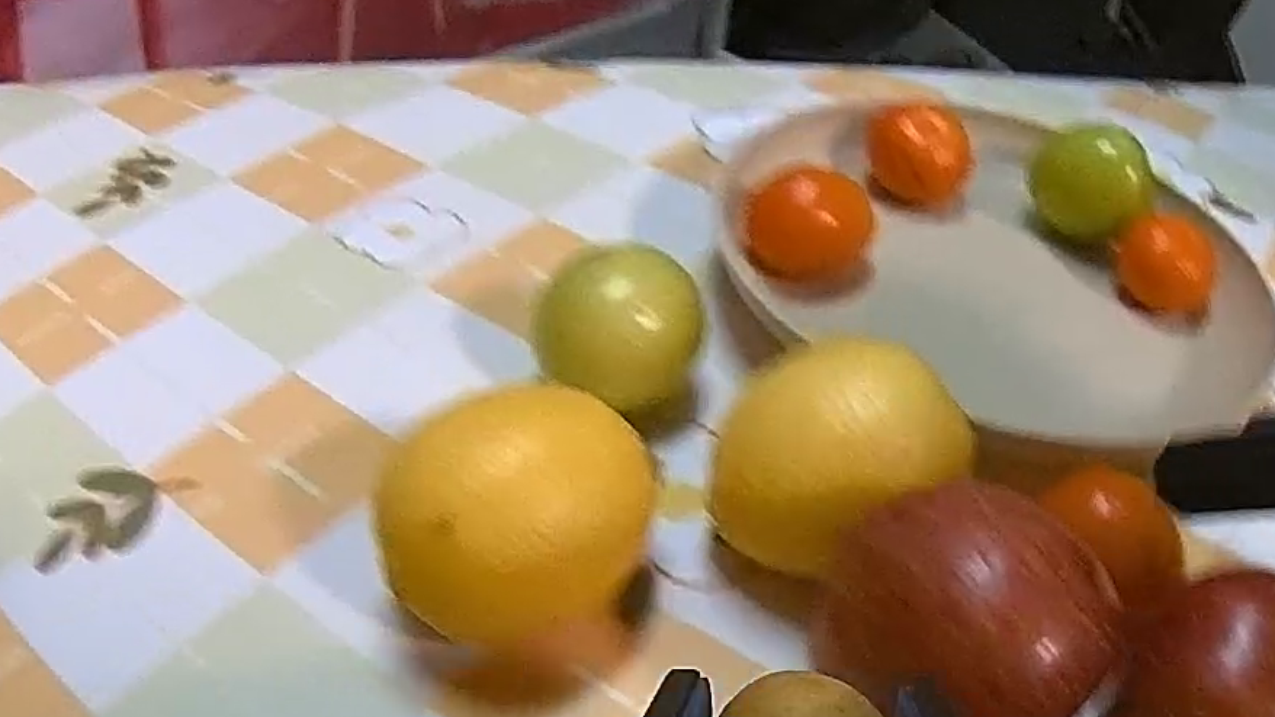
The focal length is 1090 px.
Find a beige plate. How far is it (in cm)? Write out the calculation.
Position in the image: (1024, 322)
Edge pixels: (738, 151), (1267, 394)
Apparent size = √((1267 - 738)² + (394 - 151)²) = 582 px
Physical size ≈ 19.6 cm
Distance from the camera = focal length · physical size / apparent size = 1090 · 19.6 / 582 = 36.7 cm
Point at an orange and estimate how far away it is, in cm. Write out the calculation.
Position in the image: (919, 153)
Edge pixels: (869, 156), (972, 156)
Apparent size = 972 - 869 = 103 px
Physical size ≈ 3.9 cm
Distance from the camera = focal length · physical size / apparent size = 1090 · 3.9 / 103 = 41.3 cm
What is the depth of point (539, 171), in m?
0.39
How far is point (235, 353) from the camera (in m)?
0.29
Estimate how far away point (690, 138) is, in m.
0.43
